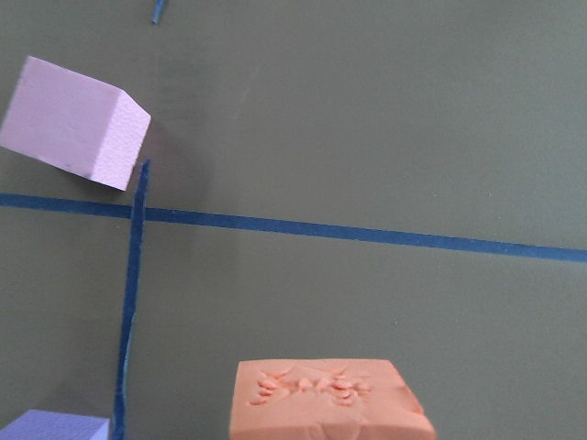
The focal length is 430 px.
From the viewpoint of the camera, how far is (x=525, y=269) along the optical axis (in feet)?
1.09

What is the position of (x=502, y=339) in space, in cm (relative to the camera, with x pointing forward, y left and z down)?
(33.1, -16.2, 9.2)

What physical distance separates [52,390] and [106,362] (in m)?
0.04

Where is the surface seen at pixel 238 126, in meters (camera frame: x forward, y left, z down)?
(0.329, 0.042, -0.074)

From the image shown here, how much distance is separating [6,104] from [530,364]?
1.478ft

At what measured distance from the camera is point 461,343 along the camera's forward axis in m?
0.33

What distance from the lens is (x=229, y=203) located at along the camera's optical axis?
0.33 m

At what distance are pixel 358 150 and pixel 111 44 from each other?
0.681ft

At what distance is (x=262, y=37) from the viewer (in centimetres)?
33.2

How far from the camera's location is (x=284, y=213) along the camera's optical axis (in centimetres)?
32.8

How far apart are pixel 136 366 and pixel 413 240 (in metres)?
0.23

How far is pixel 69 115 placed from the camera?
265 millimetres

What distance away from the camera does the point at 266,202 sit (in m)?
0.33

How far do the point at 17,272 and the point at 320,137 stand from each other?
251 mm

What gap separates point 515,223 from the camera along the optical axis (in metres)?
0.34

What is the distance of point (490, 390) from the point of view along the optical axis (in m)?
0.33

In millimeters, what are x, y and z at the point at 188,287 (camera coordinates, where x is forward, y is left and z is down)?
(323, 80, 50)

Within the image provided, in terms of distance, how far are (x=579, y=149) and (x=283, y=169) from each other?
237 millimetres
